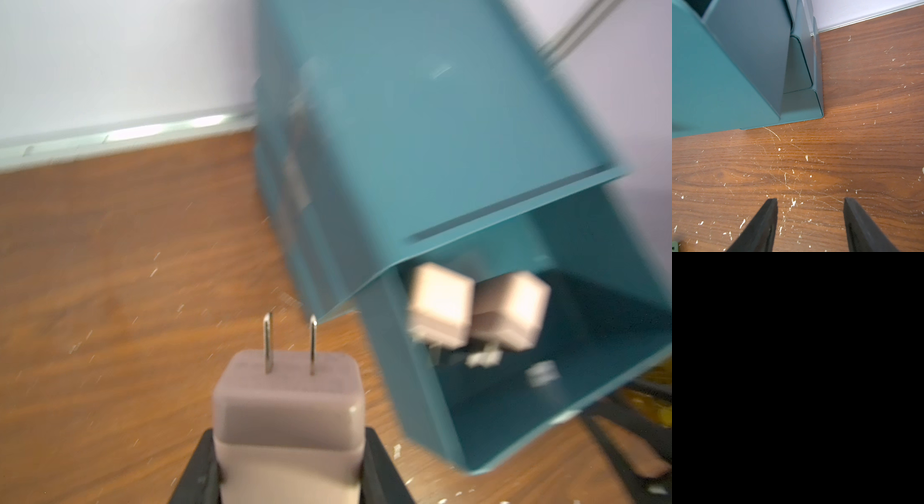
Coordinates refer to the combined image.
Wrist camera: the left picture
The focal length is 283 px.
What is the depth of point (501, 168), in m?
0.172
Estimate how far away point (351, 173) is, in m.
0.153
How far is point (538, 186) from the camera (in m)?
0.172
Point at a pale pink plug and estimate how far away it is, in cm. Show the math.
Position in the image: (287, 406)
Endpoints: (212, 408), (365, 408)
Span in pixels = 365 - 212 = 153 px
Physical span ≈ 3.6 cm
Depth = focal length · physical span / span in pixels = 283 · 3.6 / 153 = 6.7 cm
